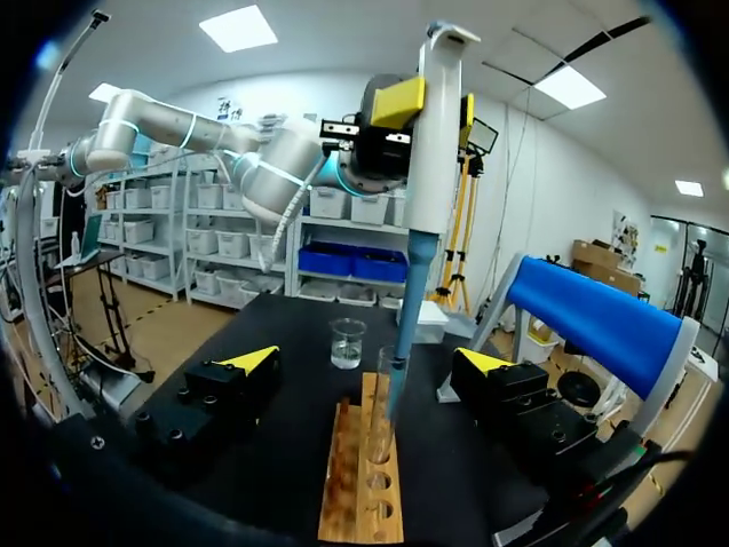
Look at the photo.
How far from the camera would you say point 456,268 is? Give it in m.
Answer:
~2.26 m
Estimate, in the real 3D scene, the distance from point 267,231 to point 573,245. Give it in m.
Answer:
~3.66 m
Can you tell me whether point 573,245 or the tube seen at 383,412 is closer to the camera?
Answer:
the tube seen at 383,412
In this picture, how far from the camera is point 386,388? Give it in m.
Answer:
~0.15 m
Please report the distance between the lens and point 218,95. Give it in m.
Answer:
~1.92 m
